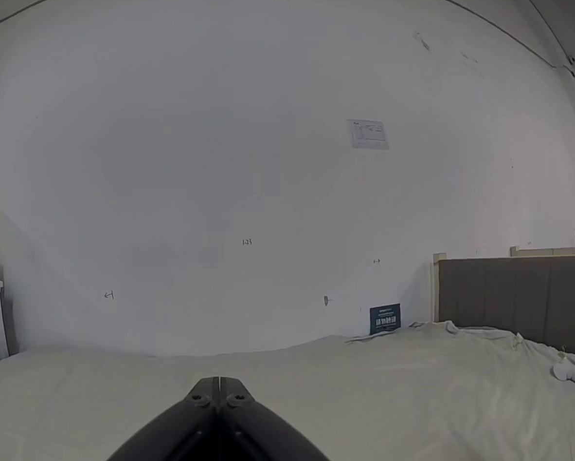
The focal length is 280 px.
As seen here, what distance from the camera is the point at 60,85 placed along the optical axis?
108.7cm

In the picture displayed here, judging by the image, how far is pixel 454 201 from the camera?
1.46 meters

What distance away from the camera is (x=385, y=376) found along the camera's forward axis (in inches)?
28.30

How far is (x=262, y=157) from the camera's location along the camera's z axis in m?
1.25

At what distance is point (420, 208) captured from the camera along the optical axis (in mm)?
1393

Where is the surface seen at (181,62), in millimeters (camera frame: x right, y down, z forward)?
(-506, -925, 1242)

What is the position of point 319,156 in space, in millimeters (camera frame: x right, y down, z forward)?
(163, -352, 1309)

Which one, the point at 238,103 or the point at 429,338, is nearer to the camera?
the point at 429,338

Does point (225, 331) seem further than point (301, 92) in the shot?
No

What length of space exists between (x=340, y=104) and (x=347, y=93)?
3.78 inches

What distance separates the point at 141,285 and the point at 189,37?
4.527 ft

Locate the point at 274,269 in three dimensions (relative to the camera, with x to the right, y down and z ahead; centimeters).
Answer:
(-5.4, 16.8, 119.7)

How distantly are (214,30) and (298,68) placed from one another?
539 mm

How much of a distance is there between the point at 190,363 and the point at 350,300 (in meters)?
0.76

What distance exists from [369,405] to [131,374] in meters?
0.75

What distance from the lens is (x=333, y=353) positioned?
3.226 ft

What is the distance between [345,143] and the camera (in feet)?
4.42

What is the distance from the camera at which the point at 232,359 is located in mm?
946

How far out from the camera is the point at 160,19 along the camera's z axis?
125.7 cm

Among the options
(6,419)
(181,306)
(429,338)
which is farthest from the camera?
(181,306)

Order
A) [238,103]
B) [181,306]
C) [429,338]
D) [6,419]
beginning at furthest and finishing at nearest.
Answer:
[238,103] → [181,306] → [429,338] → [6,419]

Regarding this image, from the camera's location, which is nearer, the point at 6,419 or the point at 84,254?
the point at 6,419

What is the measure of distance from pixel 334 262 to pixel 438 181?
0.80 meters
